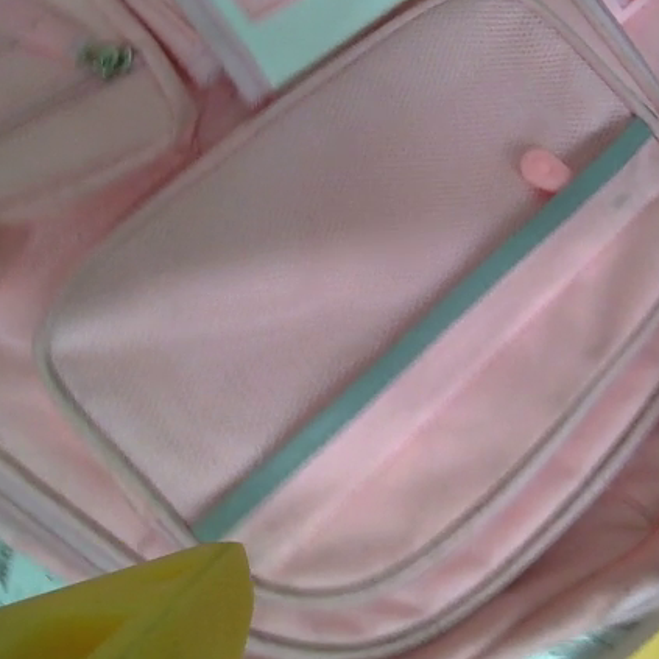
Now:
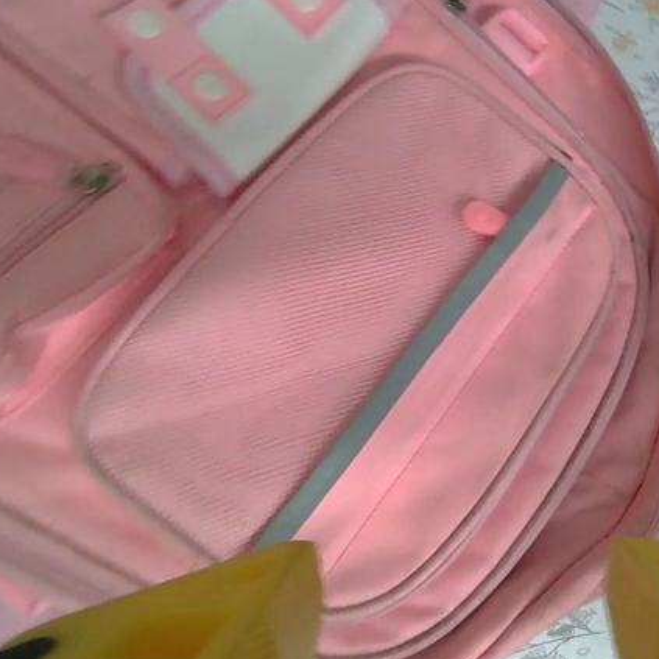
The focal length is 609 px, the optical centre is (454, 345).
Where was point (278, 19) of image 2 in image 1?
out of view
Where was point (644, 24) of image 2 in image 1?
out of view
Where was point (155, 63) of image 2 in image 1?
out of view
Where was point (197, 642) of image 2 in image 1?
on the gripper
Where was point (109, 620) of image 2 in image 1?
on the gripper
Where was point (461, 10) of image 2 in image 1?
out of view
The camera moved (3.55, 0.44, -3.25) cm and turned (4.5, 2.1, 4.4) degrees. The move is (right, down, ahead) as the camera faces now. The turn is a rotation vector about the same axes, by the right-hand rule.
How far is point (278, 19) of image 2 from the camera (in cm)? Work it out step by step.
Match in image 1: out of view, so can't triangulate
Depth ~ 25.8 cm
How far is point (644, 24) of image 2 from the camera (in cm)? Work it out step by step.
Match in image 1: out of view, so can't triangulate
Depth ~ 39.3 cm
